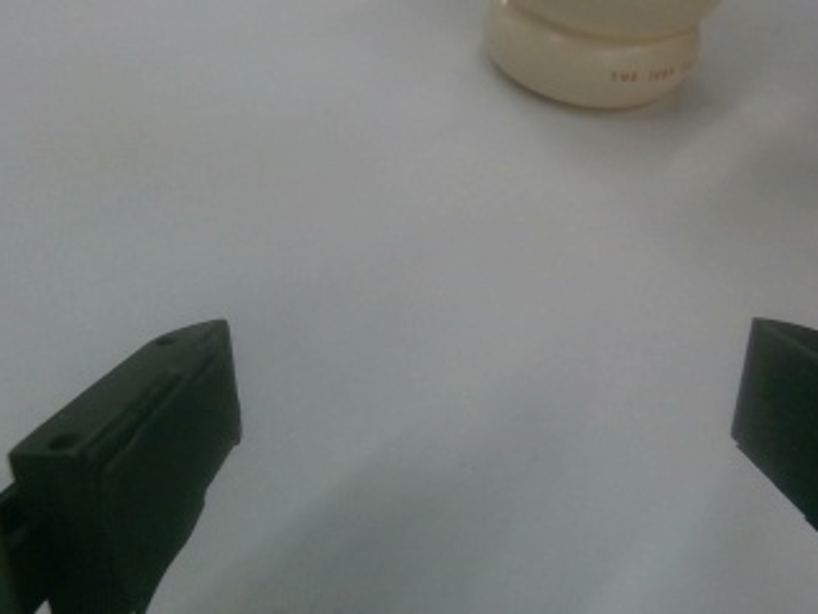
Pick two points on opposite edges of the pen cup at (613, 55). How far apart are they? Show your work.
Actual size ≈ 9.2 cm
Opposite edges: (489, 55), (696, 55)
Size in the image = 696 − 489 = 207 px
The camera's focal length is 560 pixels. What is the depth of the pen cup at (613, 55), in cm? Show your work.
Distance from the camera = focal length × actual size / size in the image = 560 × 9.2 / 207 = 24.9 cm
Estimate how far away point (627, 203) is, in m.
0.214
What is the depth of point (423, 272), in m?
0.183
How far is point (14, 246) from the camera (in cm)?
17.7
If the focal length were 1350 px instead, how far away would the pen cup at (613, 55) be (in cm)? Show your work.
Distance from the camera = focal length × actual size / size in the image = 1350 × 9.2 / 207 = 60.0 cm
